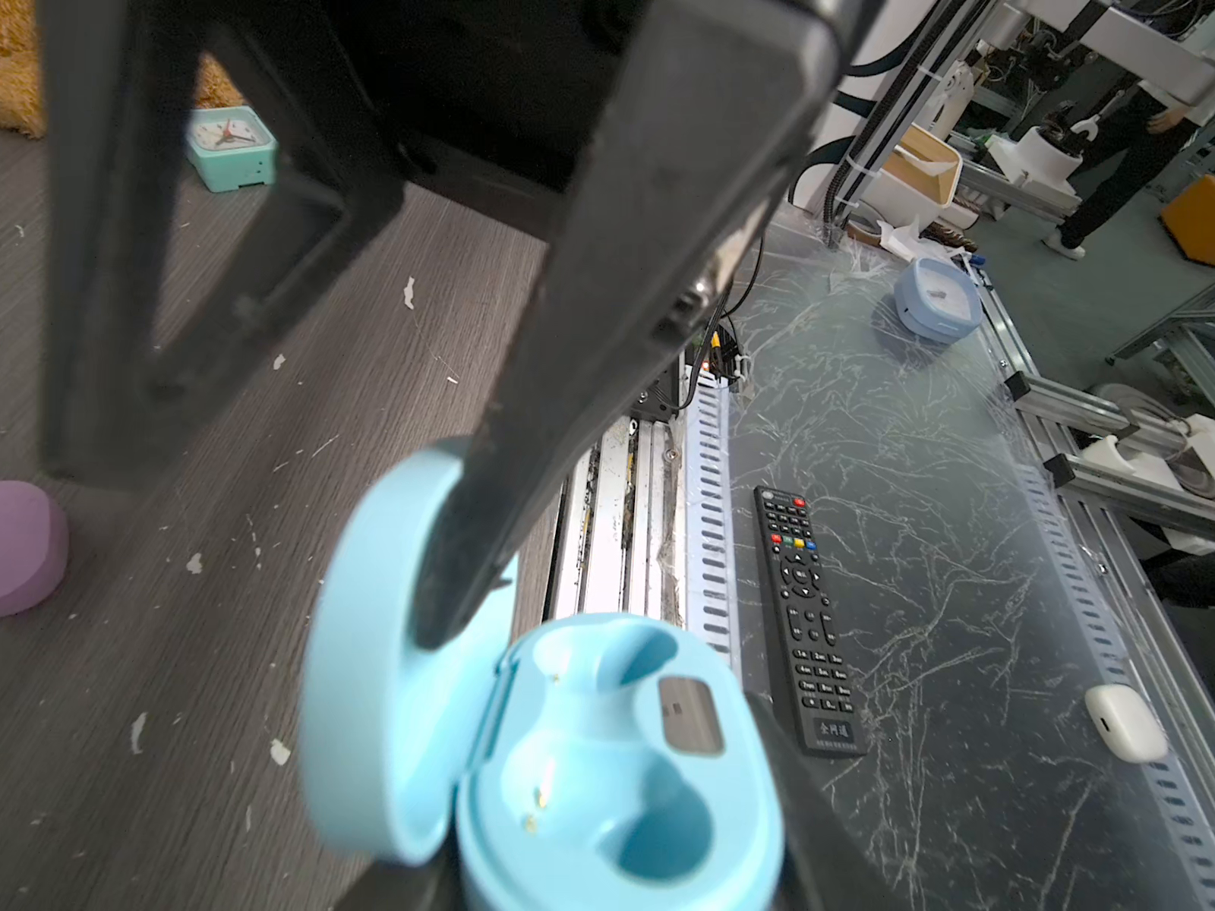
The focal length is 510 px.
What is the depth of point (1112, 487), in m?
0.560
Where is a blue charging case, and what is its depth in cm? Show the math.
Position in the image: (936, 298)
Edge pixels: (905, 270), (968, 333)
Size in pixels = √((968 - 905)² + (333 - 270)²) = 89 px
Actual size ≈ 10.5 cm
Depth = focal length × actual size / size in pixels = 510 × 10.5 / 89 = 60.2 cm
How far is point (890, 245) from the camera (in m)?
0.734
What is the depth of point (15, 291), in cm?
32.2
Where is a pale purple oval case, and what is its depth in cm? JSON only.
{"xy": [20, 545], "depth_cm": 23.5}
